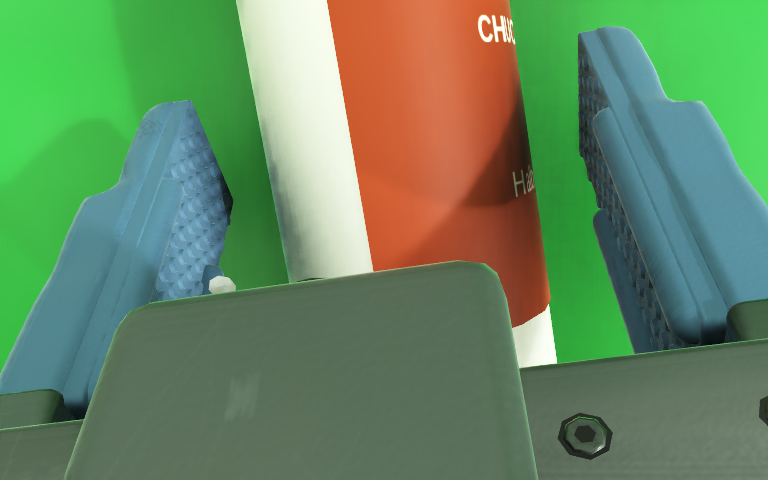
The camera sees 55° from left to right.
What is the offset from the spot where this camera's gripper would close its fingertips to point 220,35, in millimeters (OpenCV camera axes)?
(-42, -26, 26)

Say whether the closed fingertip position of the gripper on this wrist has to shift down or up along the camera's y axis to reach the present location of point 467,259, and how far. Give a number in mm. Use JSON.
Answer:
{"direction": "down", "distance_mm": 28}

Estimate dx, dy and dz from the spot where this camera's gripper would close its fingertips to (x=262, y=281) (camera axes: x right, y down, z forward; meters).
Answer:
(-0.033, 0.035, 0.035)

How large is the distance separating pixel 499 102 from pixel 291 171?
0.134ft

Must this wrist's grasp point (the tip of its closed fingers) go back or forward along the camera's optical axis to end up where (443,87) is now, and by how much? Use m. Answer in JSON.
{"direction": "back", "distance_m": 0.028}

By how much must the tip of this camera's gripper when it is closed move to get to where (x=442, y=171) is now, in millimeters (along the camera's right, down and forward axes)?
(9, 13, -26)

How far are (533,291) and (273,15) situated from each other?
0.071 metres

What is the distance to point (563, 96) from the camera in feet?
0.576

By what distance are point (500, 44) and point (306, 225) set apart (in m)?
0.050

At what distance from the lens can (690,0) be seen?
0.169 m

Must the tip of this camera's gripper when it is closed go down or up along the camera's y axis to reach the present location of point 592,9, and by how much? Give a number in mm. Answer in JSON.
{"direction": "up", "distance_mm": 29}

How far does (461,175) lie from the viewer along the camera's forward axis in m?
0.131

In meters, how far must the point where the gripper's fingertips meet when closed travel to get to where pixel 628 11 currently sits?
0.064

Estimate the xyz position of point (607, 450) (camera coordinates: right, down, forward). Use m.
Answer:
(0.020, 0.019, 0.066)

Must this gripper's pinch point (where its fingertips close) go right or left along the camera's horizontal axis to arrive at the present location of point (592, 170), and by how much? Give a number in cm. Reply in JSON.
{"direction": "right", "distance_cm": 4.0}

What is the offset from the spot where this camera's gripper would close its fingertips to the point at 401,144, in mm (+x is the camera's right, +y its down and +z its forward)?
(2, 8, -28)

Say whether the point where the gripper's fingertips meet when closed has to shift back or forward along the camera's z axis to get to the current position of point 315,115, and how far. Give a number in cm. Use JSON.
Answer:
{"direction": "back", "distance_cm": 2.5}

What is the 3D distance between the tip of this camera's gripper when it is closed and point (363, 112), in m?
0.029

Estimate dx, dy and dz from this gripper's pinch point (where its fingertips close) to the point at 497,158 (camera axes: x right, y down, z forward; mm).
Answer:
(19, 10, -21)

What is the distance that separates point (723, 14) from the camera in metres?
0.169
